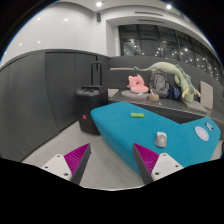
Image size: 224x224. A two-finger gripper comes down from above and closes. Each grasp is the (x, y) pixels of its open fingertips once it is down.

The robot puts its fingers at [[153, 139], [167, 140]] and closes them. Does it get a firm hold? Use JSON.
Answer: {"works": true}

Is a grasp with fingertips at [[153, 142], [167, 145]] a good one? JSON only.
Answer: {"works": true}

